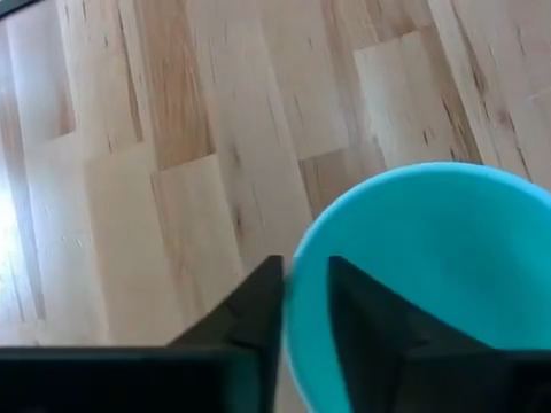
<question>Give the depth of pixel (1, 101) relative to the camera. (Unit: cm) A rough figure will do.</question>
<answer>26</answer>
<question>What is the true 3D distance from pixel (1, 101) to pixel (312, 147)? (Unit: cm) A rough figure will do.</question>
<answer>22</answer>
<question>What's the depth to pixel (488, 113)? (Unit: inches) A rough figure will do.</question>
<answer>7</answer>
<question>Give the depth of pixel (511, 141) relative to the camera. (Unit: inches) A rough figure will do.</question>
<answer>7</answer>
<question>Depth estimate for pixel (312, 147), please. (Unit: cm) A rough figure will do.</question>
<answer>20</answer>
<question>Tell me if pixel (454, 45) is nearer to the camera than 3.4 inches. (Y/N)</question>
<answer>N.</answer>
